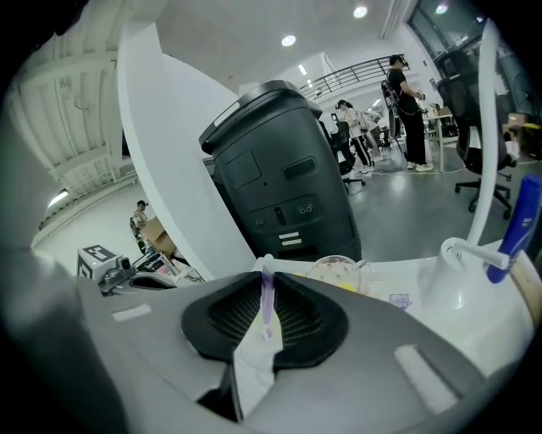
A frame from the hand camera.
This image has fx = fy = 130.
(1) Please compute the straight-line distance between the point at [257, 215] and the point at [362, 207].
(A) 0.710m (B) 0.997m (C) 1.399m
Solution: C
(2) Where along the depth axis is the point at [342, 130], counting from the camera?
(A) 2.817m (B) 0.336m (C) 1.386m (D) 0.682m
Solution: C
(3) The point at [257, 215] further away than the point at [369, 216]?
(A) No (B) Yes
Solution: A
